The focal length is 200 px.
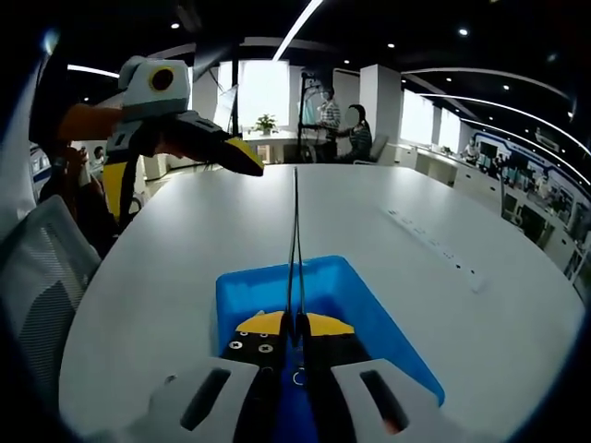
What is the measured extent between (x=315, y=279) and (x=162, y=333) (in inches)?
6.76

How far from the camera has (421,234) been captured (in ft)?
1.07

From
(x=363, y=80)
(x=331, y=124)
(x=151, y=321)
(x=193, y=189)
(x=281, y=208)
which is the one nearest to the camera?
(x=151, y=321)

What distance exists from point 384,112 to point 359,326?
14.660 feet

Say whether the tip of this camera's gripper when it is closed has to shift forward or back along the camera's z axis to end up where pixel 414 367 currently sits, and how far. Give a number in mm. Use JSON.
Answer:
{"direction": "back", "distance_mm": 38}

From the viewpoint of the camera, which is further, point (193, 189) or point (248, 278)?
point (193, 189)

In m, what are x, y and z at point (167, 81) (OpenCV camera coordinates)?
(-0.128, -0.143, 0.120)

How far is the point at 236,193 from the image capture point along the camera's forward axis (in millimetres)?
476

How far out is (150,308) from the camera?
16.4 centimetres

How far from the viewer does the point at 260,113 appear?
143.77 inches

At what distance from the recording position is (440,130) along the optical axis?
431.0 centimetres

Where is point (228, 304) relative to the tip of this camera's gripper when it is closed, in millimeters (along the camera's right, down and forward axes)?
(-63, 5, 25)

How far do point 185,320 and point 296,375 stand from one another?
125 millimetres

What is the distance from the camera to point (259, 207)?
40.5cm

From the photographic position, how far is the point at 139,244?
26.6cm

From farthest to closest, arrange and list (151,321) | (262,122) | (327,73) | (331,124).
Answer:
(262,122) → (331,124) → (327,73) → (151,321)

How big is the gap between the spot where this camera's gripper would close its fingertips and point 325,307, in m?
0.07

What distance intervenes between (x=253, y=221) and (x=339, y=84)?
188.43 inches

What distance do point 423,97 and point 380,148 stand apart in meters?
4.23

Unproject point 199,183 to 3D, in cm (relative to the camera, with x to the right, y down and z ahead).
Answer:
(-31.5, -13.7, 56.4)

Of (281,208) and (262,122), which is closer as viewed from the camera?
(281,208)

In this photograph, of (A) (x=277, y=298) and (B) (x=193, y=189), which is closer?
(A) (x=277, y=298)

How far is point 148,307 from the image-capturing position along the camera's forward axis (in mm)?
164

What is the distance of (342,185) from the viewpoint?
561 millimetres

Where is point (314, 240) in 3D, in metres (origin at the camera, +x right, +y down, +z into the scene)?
(0.027, 0.023, 0.305)

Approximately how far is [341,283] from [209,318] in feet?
0.46

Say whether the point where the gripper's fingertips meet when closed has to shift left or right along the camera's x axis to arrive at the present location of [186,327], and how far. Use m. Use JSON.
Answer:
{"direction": "left", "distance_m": 0.116}
